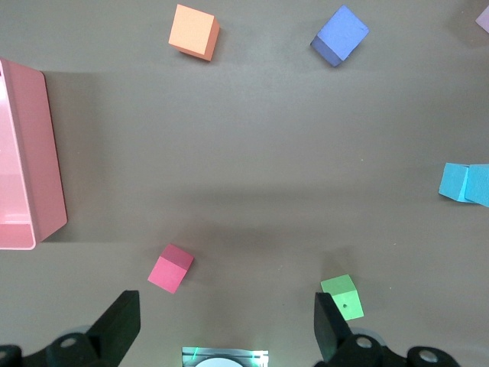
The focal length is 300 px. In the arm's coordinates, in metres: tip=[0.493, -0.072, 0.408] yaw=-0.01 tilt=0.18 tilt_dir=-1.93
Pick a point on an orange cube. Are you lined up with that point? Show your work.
Orange cube: pixel (194, 34)
Spot straight below the gripper: (254, 164)
Gap right in the image ≈ -0.091 m
Gap up in the image ≈ 0.220 m
Image right, in the arm's axes = (cos(yaw), sin(yaw)) = (cos(-0.01), sin(-0.01)) = (1.000, -0.010)
Image up, in the arm's axes = (-sin(yaw), cos(yaw)) = (0.010, 1.000)
Move = gap right × image right + gap up × image up = -0.091 × (1.000, -0.010) + 0.220 × (0.010, 1.000) = (-0.089, 0.221) m
Goal = tip + move = (0.493, -0.072) + (-0.089, 0.221) = (0.404, 0.149) m
Distance to move = √((-0.089)² + 0.221²) = 0.238 m
Lined up (within 0.02 m)? 0.238 ≥ 0.02, so no
